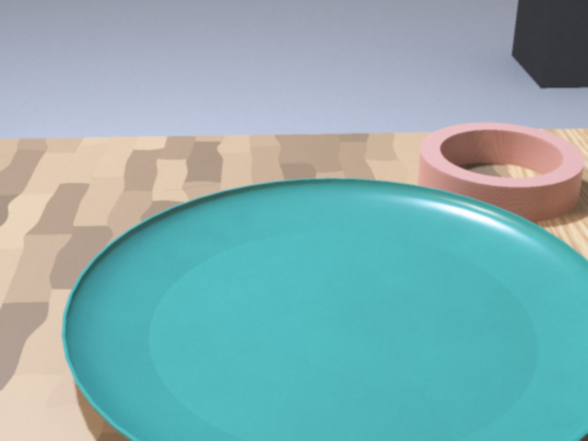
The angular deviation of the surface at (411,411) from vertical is 90 deg.
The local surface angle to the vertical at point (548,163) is 0 deg.
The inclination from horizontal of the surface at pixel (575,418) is 23 deg.
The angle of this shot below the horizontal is 28 deg.
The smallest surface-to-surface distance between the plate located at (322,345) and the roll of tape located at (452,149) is 1 cm.
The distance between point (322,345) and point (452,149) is 22 cm.
